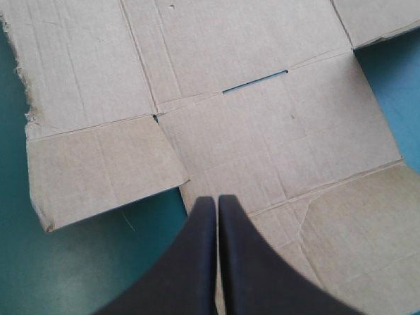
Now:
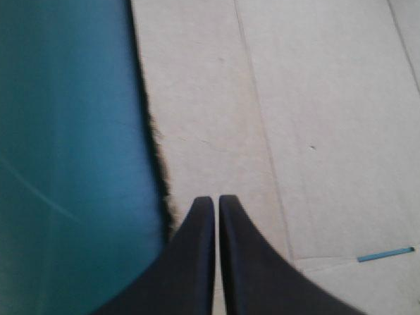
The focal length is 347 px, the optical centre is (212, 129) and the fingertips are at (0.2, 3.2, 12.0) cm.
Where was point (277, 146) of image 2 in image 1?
[135, 14]
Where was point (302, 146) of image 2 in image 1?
[161, 7]
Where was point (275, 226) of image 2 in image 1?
[137, 81]
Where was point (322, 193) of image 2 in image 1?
[182, 43]
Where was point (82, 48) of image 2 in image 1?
out of view
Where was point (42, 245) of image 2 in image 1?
out of view
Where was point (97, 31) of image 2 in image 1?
out of view
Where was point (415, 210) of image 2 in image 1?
[288, 35]
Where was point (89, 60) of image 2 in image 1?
out of view
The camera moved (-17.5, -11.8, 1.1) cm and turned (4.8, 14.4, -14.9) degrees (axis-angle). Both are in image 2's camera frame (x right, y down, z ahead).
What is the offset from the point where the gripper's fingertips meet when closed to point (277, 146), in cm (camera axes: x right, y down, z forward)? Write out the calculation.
Same point in image 1: (135, 14)
Lens distortion: small
With the camera's turn undone = (135, 14) rotated by (-4.8, -14.4, 14.9) degrees = (72, 9)
Parallax in x = 72 − 277 = -205 px
Pixels from centre = 72 − 212 = -140 px
Depth = (focal length × move right − pixels from centre × move ahead) ÷ parallax = (347 × (-17.5) − (-140) × 1.1) ÷ (-205) = (-6072.5 − (-154)) ÷ (-205) = -5918.5 ÷ (-205) = 28.9 cm
Right of the camera = (x − centre x) × depth ÷ focal length = (277 − 212) × 28.9 ÷ 347 = 5.4 cm
Down from the camera = (y − centre y) × depth ÷ focal length = (146 − 129) × 28.9 ÷ 347 = 1.4 cm
From the fingertips = (right, down, depth) − fingertips = (5.4, 1.4, 28.9) − (0.2, 3.2, 12.0) = (5.2, -1.8, 16.9) cm
If I closed now, would that point be between the fingertips? no
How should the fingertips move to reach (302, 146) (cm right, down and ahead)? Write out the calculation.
Same point in image 1: (161, 7)
Lens distortion: small
With the camera's turn undone = (161, 7) rotated by (-4.8, -14.4, 14.9) degrees = (102, 12)
Parallax in x = 102 − 302 = -200 px
Pixels from centre = 102 − 212 = -110 px
Depth = (focal length × move right − pixels from centre × move ahead) ÷ parallax = (347 × (-17.5) − (-110) × 1.1) ÷ (-200) = (-6072.5 − (-121)) ÷ (-200) = -5951.5 ÷ (-200) = 29.8 cm
Right of the camera = (x − centre x) × depth ÷ focal length = (302 − 212) × 29.8 ÷ 347 = 7.7 cm
Down from the camera = (y − centre y) × depth ÷ focal length = (146 − 129) × 29.8 ÷ 347 = 1.5 cm
From the fingertips = (right, down, depth) − fingertips = (7.7, 1.5, 29.8) − (0.2, 3.2, 12.0) = (7.5, -1.7, 17.8) cm
If I closed now, would that point be between the fingertips? no
